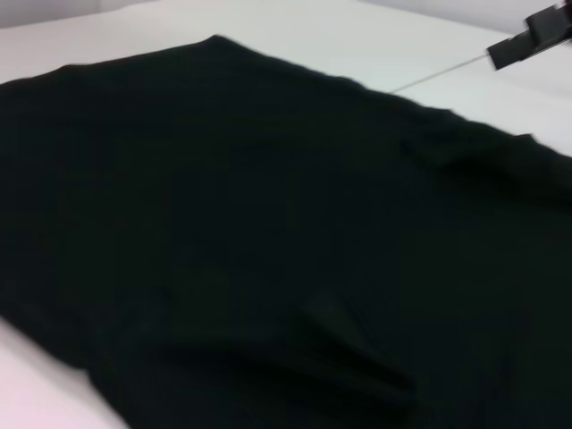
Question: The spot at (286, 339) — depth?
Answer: Approximately 30.0 cm.

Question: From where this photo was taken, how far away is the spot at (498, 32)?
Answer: Approximately 89.5 cm.

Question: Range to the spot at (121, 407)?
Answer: Approximately 26.8 cm.

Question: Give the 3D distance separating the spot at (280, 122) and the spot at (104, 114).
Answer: Approximately 17.8 cm.

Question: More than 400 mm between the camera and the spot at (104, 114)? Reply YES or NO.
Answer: YES.

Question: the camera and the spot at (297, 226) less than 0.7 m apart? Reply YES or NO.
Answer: YES.

